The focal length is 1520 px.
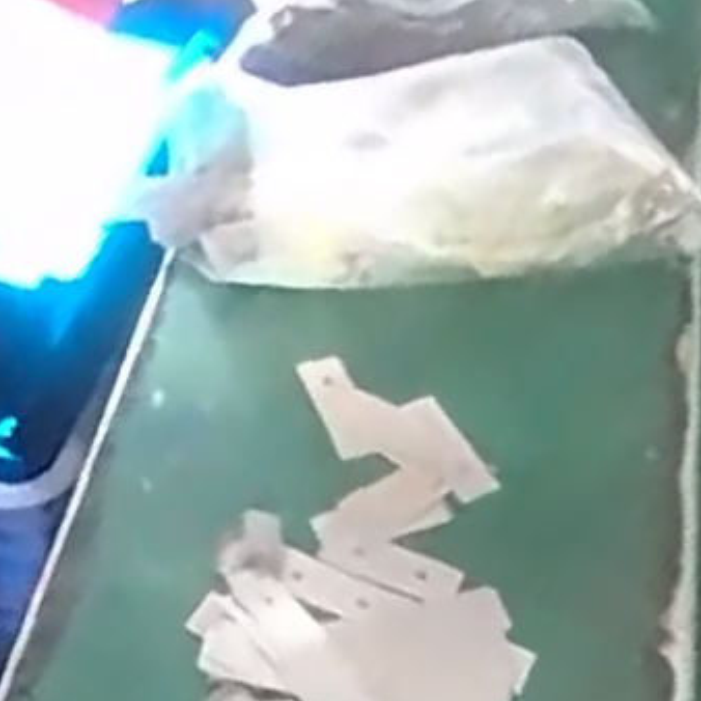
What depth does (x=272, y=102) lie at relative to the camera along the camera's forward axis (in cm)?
81.9

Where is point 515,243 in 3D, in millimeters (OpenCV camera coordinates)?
(84, -55, 784)

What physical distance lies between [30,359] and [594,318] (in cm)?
33.2

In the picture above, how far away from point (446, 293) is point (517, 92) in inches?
4.62

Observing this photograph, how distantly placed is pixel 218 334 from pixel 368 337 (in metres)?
0.077

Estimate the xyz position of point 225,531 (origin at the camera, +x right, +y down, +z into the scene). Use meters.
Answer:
(-0.057, 0.083, 0.697)

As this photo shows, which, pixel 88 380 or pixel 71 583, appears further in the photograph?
pixel 88 380

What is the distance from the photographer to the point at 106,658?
65.0cm

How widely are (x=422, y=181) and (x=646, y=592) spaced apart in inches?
9.60

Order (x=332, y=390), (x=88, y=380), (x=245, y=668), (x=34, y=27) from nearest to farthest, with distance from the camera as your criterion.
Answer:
1. (x=245, y=668)
2. (x=332, y=390)
3. (x=88, y=380)
4. (x=34, y=27)

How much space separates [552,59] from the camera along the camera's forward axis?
0.849 m

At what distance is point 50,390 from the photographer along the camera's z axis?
881 millimetres

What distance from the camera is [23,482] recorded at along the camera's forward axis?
889mm

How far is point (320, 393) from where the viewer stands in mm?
760

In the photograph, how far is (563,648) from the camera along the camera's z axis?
670mm

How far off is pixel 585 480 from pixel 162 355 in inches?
8.70

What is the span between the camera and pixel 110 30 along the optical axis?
3.486 feet

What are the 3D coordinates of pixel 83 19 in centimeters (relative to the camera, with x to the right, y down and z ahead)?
(-18.4, -22.9, 104.2)

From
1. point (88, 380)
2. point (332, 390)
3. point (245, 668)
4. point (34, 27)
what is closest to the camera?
point (245, 668)

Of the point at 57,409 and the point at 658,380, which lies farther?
the point at 57,409

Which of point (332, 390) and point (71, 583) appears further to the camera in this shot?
point (332, 390)

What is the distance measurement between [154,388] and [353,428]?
0.103 m

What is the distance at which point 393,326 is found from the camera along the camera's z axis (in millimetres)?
778
